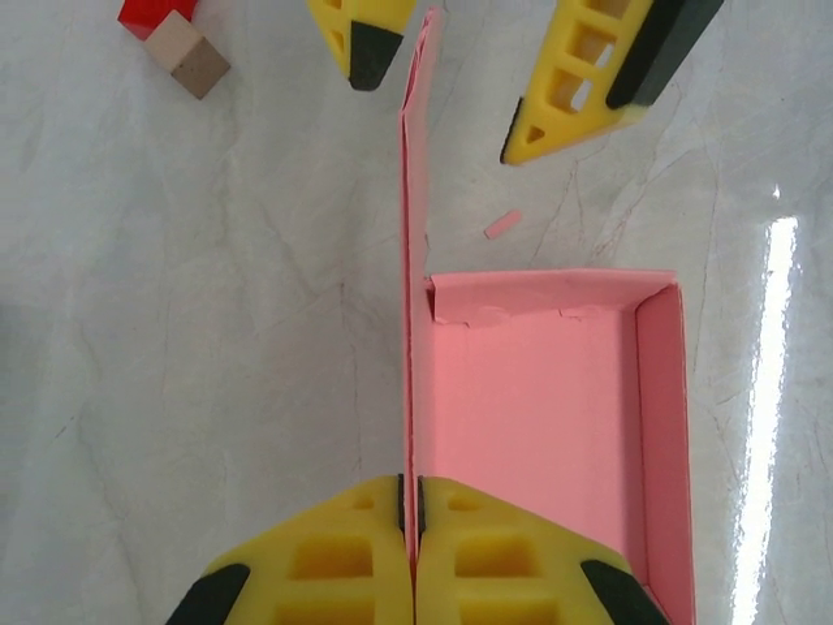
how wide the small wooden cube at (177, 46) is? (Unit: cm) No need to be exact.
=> 3 centimetres
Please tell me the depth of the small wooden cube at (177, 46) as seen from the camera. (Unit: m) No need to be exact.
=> 0.29 metres
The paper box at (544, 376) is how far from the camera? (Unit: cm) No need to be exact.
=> 25 centimetres
